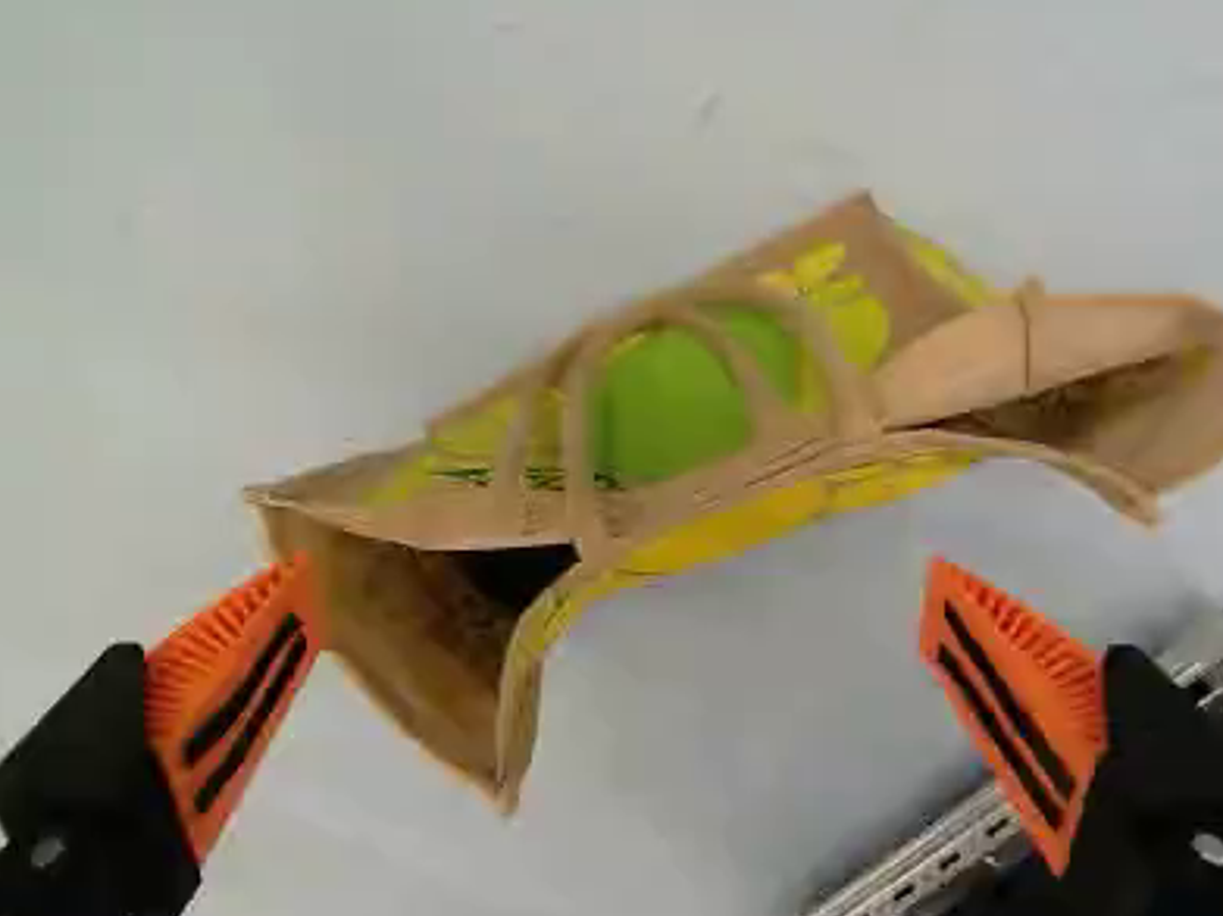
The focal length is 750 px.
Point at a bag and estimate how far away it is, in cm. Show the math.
Pixel: (827, 373)
Edge pixels: (342, 657), (1140, 297)
Size in the image = sqrt((1140 - 342)**2 + (657 - 297)**2) = 875 px
True size ~ 39.4 cm
Distance from the camera = focal length * true size / size in the image = 750 * 39.4 / 875 = 33.8 cm
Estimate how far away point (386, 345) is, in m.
0.66
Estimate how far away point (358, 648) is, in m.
0.36
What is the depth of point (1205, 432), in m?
0.32
